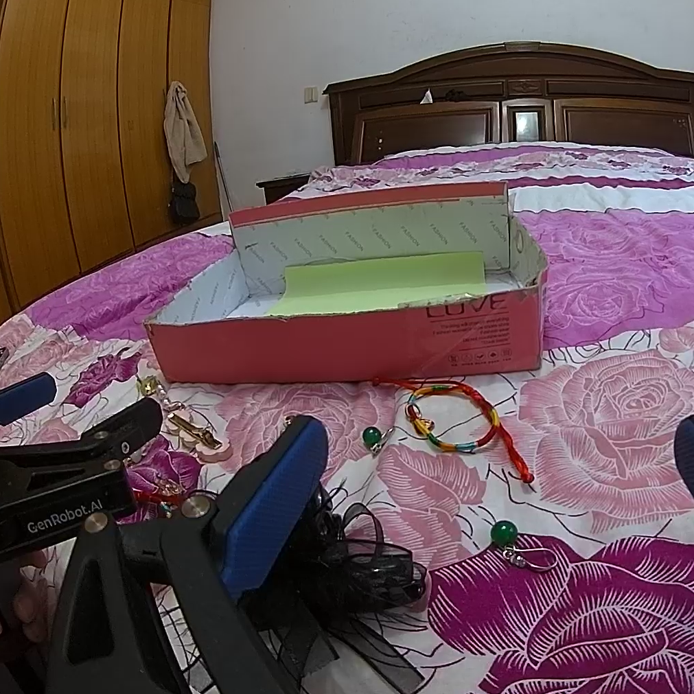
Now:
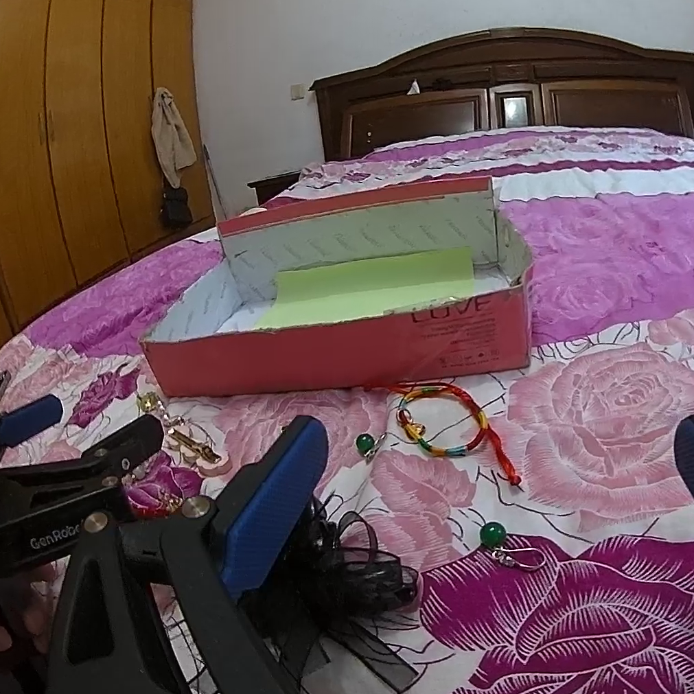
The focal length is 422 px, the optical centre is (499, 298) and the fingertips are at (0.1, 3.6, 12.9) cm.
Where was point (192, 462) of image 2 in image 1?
[191, 447]
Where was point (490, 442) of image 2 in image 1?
[501, 440]
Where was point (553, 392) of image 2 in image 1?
[564, 395]
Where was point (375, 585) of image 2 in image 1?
[383, 580]
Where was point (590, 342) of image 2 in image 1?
[601, 347]
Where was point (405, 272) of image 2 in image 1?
[415, 272]
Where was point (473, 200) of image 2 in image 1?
[488, 205]
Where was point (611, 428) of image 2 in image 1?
[622, 430]
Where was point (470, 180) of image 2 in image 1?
[485, 185]
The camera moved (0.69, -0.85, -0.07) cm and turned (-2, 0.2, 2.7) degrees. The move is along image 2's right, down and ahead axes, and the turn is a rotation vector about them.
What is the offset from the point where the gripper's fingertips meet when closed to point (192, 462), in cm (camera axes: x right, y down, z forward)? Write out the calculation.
Same point in image 1: (191, 447)
Lens distortion: too large to triangulate
Estimated depth ≈ 17.6 cm
Right of the camera ≈ -17.1 cm
Down from the camera ≈ 9.1 cm
Offset = (right, down, depth) − fingertips = (-17.1, 9.1, 17.6) − (0.1, 3.6, 12.9) = (-17.2, 5.5, 4.7) cm
Would closing now pinch that exact spot? no
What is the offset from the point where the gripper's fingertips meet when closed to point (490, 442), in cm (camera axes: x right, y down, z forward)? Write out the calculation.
Same point in image 1: (501, 440)
Lens distortion: small
With the camera's turn undone = (501, 440) rotated by (2, -0.2, -2.7) degrees = (506, 424)
Parallax in y = 424 − 442 = -18 px
Pixels from centre = 424 − 298 = 126 px
Depth = (focal length × move down − pixels from centre × move ahead) / parallax = (422 × (-0.85) − 126 × (-0.07)) / (-18) = (-358.7 − (-8.82)) / (-18) = -349.88 / (-18) = 19.4 cm
Right of the camera ≈ -0.4 cm
Down from the camera ≈ 6.9 cm
Offset = (right, down, depth) − fingertips = (-0.4, 6.9, 19.4) − (0.1, 3.6, 12.9) = (-0.5, 3.3, 6.5) cm
Would closing now pinch that exact spot? no
